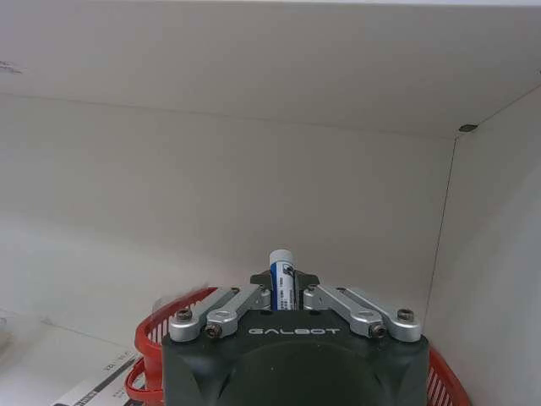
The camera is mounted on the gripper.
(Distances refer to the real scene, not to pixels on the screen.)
What's the straight distance from pixel (283, 119) over to pixel (81, 150)? Tell me briefly. -> Approximately 11.5in.
How far would I have to move to get from pixel (462, 70) to pixel (396, 23) in a straight line? Tell me briefly. -> I'd say 2.6in.
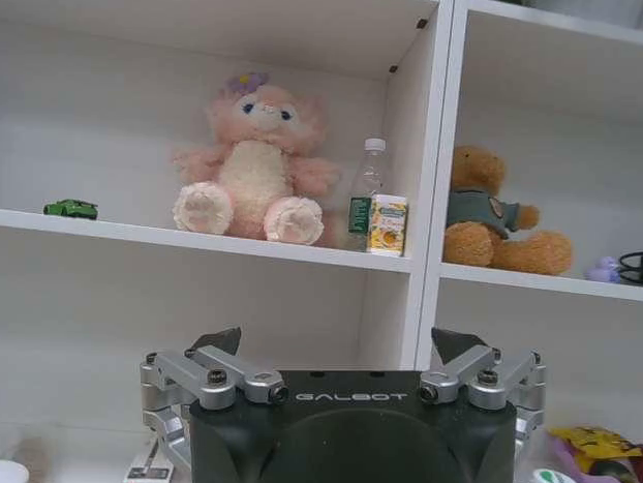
What's the straight distance from pixel (275, 44) over to the pink plush @ (255, 162)? Tell me briefly. -> Approximately 8.7in.
How far would I have to move to get from pixel (306, 365) to pixel (226, 260) in a straight line? Tell me briefly. -> I'd say 9.2in.
